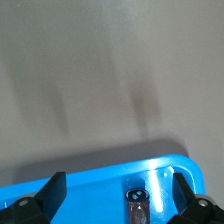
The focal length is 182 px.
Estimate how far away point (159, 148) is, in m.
0.225
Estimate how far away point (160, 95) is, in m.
0.216
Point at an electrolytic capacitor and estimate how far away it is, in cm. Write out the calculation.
Location: (136, 205)
Edges: (126, 205), (148, 205)
Apparent size = 148 − 126 = 22 px
True size ≈ 2.6 cm
Distance from the camera = focal length × true size ÷ apparent size = 182 × 2.6 ÷ 22 = 21.5 cm
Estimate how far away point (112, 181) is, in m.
0.225
